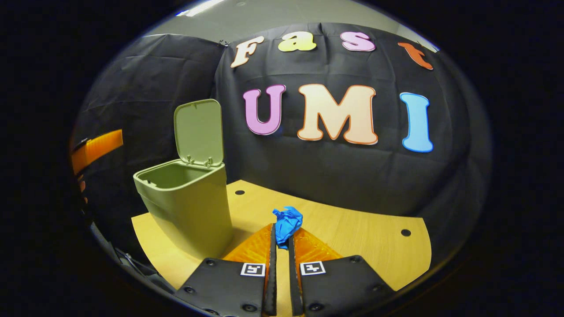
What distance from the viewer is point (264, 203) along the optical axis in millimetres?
677

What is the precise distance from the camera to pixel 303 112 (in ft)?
2.001

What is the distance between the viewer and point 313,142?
63.4 centimetres

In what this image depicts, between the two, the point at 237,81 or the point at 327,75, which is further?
the point at 237,81

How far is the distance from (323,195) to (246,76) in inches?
35.00

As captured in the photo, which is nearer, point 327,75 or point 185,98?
point 327,75

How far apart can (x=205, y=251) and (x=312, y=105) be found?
725 mm

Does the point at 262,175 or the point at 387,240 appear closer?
the point at 387,240

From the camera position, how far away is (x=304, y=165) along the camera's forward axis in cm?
69.2

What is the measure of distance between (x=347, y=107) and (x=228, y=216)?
2.098 feet

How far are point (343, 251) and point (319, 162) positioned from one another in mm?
444

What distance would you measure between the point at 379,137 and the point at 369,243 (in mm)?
472

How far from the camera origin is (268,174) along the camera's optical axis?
0.821 m

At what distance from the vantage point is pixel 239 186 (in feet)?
2.806

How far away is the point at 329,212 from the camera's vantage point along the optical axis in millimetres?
605

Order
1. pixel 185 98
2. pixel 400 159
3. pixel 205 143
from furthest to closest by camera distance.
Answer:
pixel 185 98
pixel 400 159
pixel 205 143

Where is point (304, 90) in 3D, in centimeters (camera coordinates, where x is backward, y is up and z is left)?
(-57.2, 44.0, -12.1)

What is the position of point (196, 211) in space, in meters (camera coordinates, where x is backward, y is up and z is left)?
(-0.232, -0.082, 0.154)

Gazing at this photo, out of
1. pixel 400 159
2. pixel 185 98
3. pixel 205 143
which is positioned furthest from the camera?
pixel 185 98

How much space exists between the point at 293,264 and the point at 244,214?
1.778 feet

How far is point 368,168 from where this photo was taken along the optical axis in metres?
0.538

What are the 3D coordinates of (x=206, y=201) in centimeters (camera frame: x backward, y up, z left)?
(-26.3, -6.7, 14.5)

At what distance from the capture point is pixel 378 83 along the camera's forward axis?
1.309 feet
